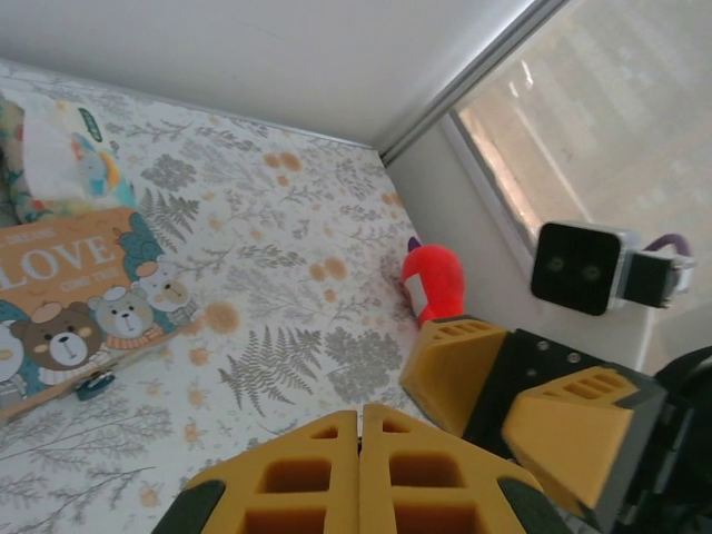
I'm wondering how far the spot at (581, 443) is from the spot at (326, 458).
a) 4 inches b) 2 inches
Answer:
a
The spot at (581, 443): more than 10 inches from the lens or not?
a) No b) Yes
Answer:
a
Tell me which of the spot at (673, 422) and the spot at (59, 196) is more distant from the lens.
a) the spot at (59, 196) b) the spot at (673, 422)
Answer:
a
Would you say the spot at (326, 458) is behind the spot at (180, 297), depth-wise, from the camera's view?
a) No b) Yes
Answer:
a
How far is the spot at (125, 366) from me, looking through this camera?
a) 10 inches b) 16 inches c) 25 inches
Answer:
b
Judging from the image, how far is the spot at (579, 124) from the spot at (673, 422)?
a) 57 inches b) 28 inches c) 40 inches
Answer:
b
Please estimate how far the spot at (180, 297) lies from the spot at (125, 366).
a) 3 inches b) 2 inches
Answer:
a
